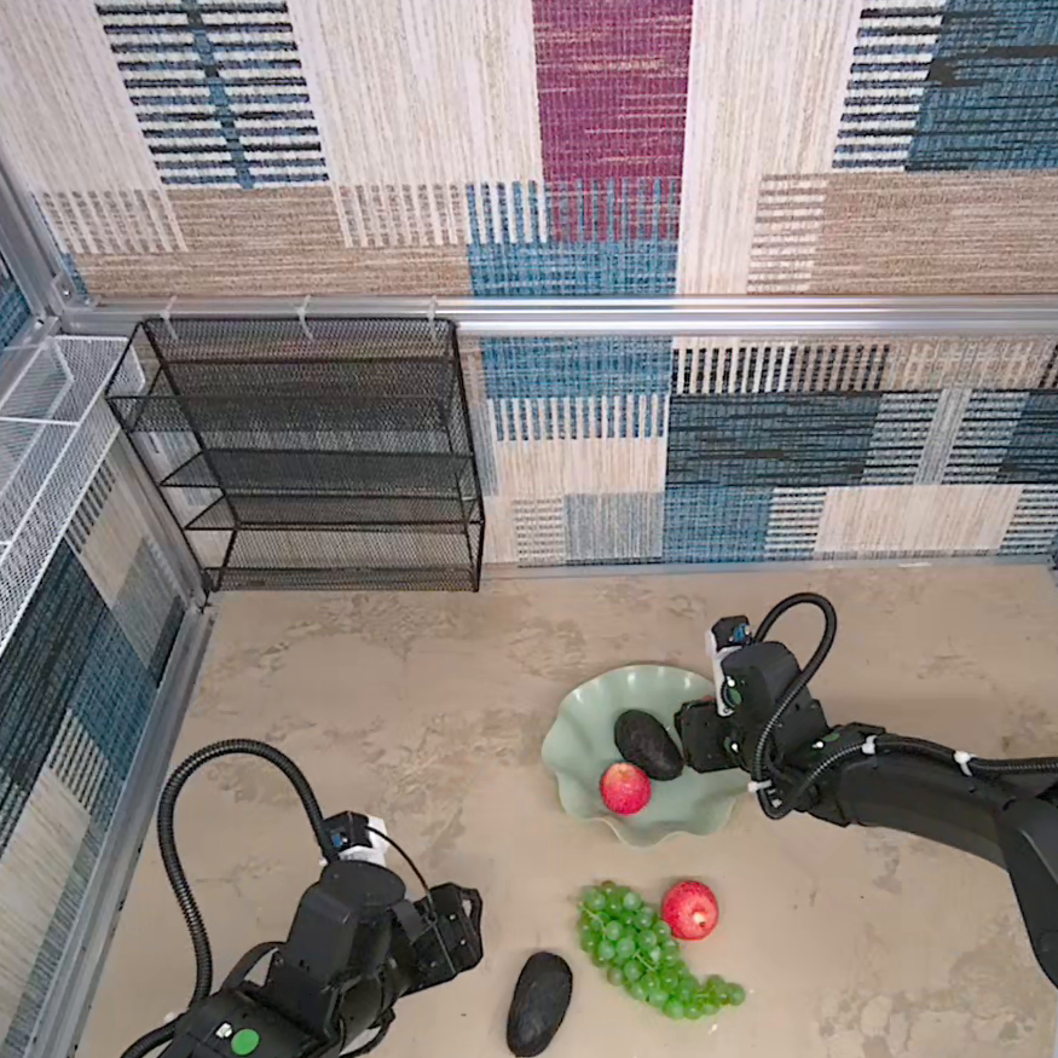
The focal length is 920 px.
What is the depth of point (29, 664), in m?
0.918
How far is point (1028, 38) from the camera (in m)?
0.784
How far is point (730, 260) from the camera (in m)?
0.946
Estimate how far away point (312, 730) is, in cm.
107.5
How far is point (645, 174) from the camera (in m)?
0.870
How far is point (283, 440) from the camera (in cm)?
111.0
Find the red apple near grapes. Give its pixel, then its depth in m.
(691, 909), 0.878 m
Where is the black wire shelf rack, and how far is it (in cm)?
(290, 455), 112.2 cm
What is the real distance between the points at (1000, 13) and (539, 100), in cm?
39.5
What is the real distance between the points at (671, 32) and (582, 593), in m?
0.632
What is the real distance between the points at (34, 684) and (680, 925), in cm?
68.6
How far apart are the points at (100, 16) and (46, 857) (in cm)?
76.8
